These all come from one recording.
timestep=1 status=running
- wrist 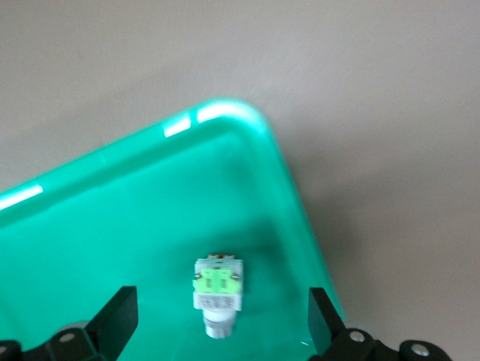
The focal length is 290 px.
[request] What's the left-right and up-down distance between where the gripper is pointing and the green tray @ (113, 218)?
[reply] left by 10.3 cm and up by 2.4 cm
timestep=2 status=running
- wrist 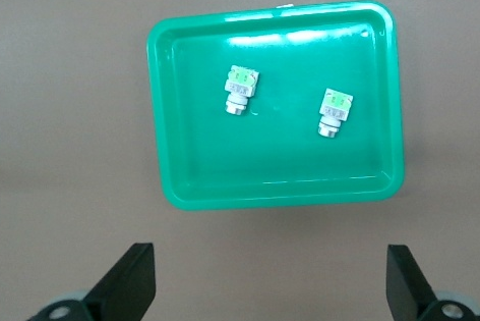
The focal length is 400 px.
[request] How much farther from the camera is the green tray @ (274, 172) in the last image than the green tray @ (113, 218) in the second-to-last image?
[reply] 30.6 cm
